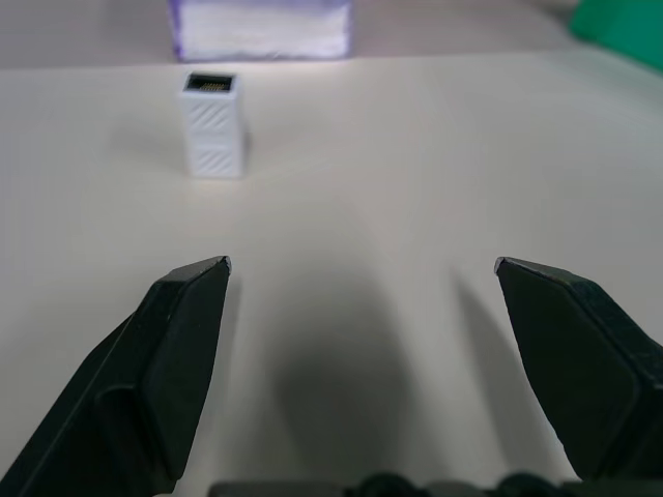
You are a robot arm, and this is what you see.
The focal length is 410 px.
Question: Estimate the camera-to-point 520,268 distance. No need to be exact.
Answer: 0.09 metres

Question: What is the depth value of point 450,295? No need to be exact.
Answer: 0.13 metres

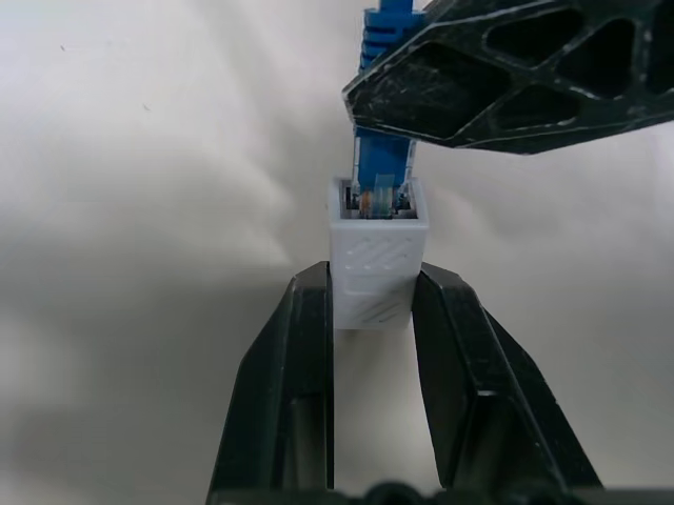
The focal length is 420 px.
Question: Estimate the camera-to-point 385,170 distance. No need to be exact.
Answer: 0.08 metres

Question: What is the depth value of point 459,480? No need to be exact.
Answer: 0.07 metres

